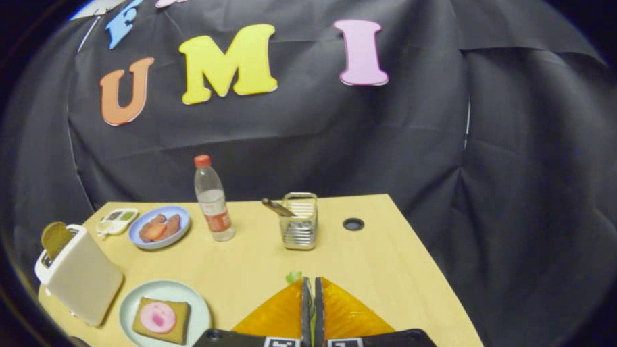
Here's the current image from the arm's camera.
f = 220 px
Operator: Depth to the table at (392, 262), please. Use cm. Number only.
Robot: 38.5
